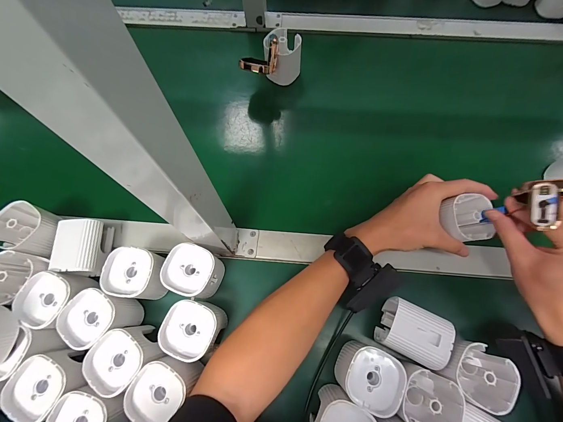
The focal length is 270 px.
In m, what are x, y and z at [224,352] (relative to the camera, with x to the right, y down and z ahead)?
(-0.057, 0.141, 0.271)

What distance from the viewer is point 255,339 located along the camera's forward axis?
26.9cm

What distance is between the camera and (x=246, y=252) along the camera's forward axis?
0.369m

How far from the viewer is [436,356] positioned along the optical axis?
28.1 cm

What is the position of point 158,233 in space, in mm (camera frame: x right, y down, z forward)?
(-171, 31, 379)

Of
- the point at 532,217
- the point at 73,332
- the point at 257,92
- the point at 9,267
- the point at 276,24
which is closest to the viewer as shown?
the point at 532,217

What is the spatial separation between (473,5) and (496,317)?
616 mm

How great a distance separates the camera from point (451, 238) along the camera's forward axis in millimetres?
315

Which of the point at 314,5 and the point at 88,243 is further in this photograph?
the point at 314,5

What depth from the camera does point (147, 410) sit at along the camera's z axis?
263 millimetres

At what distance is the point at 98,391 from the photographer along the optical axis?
0.865 ft

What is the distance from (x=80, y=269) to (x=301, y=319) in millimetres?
260

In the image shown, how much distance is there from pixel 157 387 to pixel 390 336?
9.60 inches

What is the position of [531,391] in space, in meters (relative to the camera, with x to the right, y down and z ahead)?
(0.281, 0.203, 0.306)

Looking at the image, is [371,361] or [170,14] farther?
[170,14]

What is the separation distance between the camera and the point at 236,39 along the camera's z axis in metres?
0.529

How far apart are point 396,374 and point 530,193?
0.221 metres

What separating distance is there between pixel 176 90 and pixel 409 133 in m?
0.390

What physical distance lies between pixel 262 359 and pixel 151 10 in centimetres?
66.3

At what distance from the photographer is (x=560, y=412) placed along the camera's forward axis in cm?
28.9

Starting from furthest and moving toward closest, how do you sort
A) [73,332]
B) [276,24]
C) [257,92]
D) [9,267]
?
[276,24], [257,92], [9,267], [73,332]

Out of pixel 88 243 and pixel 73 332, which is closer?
pixel 73 332

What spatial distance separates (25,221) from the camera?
0.334 meters
